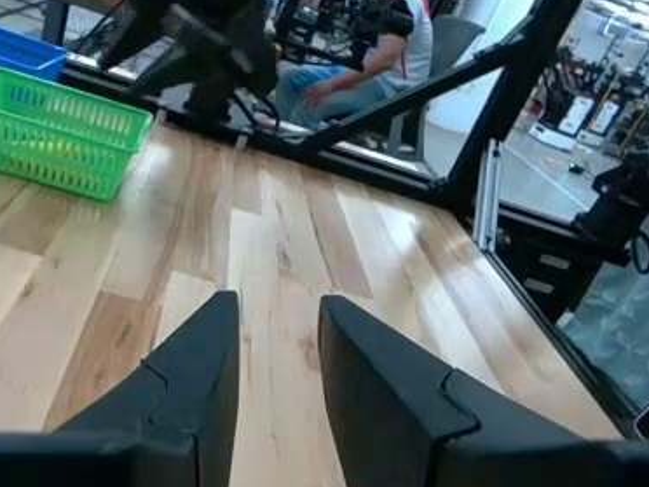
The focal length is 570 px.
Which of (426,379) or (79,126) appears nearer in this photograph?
(426,379)

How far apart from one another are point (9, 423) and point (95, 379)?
0.171ft

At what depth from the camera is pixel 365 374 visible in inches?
3.27

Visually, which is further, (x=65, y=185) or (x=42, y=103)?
(x=42, y=103)

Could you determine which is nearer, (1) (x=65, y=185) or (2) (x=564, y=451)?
(2) (x=564, y=451)

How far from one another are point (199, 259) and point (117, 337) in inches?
5.03

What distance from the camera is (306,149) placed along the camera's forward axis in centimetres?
75.7

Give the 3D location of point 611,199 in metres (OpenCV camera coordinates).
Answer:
(0.393, -0.062, 0.849)

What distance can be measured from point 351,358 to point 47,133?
0.407m

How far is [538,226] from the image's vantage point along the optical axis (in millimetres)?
820

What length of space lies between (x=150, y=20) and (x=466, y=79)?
0.441 m

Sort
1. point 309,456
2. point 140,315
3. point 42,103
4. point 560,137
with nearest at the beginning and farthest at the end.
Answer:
point 309,456, point 140,315, point 42,103, point 560,137

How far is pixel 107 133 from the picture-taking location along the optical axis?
1.746 ft

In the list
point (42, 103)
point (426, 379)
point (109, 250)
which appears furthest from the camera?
point (42, 103)

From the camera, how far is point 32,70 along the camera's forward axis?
0.534 meters

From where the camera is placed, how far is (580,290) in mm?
896

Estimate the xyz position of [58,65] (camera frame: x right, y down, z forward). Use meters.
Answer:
(-0.298, -0.200, 0.592)

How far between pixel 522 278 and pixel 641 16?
343.7 centimetres

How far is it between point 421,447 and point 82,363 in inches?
10.92

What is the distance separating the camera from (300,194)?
2.170 feet

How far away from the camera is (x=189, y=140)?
0.678 metres

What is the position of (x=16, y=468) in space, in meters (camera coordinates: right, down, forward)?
(-0.019, 0.014, 0.033)

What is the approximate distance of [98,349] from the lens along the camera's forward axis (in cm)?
31.4
